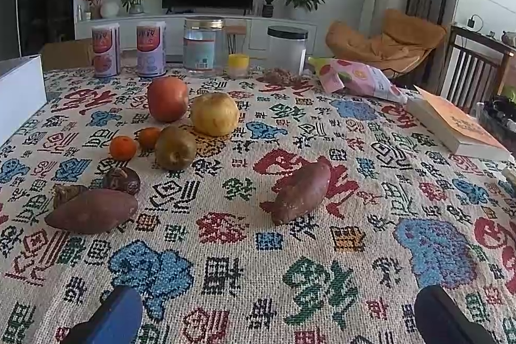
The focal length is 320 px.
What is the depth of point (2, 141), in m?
0.364
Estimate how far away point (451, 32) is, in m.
2.036
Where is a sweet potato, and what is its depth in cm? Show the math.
Position in the image: (304, 191)
Edge pixels: (287, 183), (316, 207)
Apparent span = √((316 - 287)² + (207 - 183)²) = 38 px
Actual span ≈ 3.6 cm
Depth = focal length · actual span / apparent span = 320 · 3.6 / 38 = 30.3 cm
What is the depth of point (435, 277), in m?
0.269
